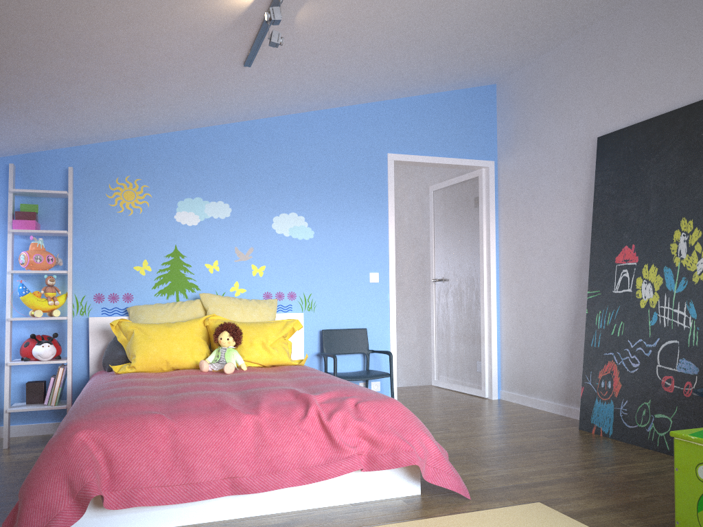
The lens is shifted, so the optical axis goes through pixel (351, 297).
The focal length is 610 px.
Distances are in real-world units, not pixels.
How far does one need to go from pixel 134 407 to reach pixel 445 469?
1390mm

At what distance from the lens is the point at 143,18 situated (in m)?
2.60

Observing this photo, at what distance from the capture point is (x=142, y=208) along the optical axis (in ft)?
14.6

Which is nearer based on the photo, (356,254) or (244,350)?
(244,350)

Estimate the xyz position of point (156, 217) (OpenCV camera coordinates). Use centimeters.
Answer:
(-144, -58, 447)

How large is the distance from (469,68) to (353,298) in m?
2.01

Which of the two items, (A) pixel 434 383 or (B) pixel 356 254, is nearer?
(B) pixel 356 254

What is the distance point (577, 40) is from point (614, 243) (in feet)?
5.25

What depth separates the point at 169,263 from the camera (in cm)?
450

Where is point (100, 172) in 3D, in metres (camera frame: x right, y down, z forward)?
(-1.80, -0.89, 4.35)

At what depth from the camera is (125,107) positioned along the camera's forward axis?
12.2 feet

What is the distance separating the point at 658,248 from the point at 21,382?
13.9 feet

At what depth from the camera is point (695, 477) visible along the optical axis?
6.87 ft

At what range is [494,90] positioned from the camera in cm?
545

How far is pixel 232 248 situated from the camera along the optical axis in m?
4.66

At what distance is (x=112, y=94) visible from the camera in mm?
3429

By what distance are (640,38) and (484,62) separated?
111 centimetres

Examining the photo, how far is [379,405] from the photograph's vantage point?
111 inches

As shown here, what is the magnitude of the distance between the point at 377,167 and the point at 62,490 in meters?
3.58

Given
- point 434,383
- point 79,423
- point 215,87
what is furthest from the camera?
point 434,383

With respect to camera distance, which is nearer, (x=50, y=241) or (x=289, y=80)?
(x=289, y=80)

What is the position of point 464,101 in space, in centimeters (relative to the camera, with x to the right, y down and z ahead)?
(99, -172, 534)

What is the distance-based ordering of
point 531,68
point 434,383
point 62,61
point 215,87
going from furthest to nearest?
point 434,383 → point 531,68 → point 215,87 → point 62,61
